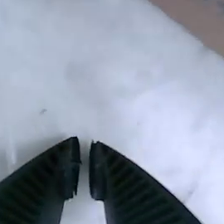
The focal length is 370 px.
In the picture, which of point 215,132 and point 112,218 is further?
point 215,132

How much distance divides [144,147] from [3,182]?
5.4 cm

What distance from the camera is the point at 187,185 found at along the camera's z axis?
0.466ft

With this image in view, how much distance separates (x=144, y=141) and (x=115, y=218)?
0.04 metres

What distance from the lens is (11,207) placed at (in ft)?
0.33

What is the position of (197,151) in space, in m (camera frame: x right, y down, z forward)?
(0.033, 0.015, 0.143)

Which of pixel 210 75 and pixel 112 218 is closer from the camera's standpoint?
pixel 112 218

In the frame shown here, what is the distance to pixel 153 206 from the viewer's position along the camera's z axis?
4.04 inches

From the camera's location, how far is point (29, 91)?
0.13 metres

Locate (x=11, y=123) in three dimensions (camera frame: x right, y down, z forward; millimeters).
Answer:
(-34, 4, 128)

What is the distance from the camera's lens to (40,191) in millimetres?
107

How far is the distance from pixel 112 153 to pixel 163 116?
2.9cm

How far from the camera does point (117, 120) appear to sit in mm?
136

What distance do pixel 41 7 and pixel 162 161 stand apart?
2.80 inches

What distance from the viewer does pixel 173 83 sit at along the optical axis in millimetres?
141

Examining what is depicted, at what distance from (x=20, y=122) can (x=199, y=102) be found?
0.220ft

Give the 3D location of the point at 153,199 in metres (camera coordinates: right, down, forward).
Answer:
(0.011, 0.024, 0.105)

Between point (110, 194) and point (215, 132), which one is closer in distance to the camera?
point (110, 194)

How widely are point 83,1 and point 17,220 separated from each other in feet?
0.26

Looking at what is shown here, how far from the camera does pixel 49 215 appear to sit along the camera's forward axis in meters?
0.11

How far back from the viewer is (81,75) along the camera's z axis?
13.3 centimetres
